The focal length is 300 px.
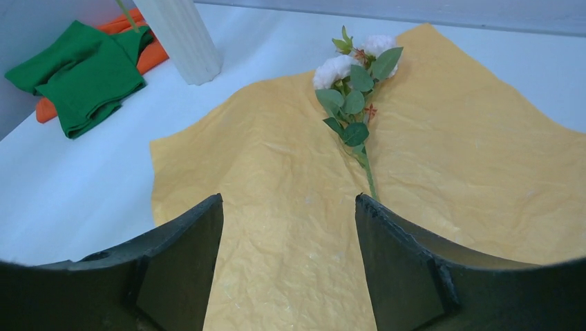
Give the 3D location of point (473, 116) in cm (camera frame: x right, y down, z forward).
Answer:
(24.1, -6.6, 39.4)

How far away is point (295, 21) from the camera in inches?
23.98

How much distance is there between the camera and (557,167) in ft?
1.074

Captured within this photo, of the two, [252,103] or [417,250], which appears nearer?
[417,250]

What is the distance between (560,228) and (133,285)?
0.370 meters

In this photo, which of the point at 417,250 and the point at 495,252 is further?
the point at 495,252

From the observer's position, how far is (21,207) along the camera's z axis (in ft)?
1.576

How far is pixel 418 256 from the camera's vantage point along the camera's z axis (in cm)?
7.6

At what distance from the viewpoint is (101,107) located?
563mm

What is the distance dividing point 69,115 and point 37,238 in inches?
9.35

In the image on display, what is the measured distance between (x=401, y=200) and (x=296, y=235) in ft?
0.426

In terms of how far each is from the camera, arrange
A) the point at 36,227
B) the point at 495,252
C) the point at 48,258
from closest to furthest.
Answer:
1. the point at 495,252
2. the point at 48,258
3. the point at 36,227

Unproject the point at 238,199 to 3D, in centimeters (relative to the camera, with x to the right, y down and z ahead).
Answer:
(-6.9, 4.3, 38.9)

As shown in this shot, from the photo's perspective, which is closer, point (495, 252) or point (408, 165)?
point (495, 252)

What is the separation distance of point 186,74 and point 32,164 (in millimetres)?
324

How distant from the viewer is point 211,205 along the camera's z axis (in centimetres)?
12.6

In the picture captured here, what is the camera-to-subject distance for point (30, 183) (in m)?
0.508

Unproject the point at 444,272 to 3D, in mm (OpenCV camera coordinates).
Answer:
(32, 22, 63)

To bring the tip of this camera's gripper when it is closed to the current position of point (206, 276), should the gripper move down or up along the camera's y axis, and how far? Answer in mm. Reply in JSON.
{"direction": "down", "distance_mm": 27}

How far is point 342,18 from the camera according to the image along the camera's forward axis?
0.579 m

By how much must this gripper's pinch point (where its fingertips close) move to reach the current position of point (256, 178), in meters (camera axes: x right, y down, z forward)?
(-0.045, -0.001, 0.251)

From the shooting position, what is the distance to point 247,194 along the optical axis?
0.391 meters

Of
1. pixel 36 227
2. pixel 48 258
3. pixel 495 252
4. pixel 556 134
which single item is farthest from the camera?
pixel 36 227

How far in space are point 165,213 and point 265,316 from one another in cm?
19.0

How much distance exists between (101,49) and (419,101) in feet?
2.122

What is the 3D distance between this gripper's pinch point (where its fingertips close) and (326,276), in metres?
0.206

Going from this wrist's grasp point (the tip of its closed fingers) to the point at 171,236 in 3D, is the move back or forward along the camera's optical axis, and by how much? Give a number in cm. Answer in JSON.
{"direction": "back", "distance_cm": 5.9}
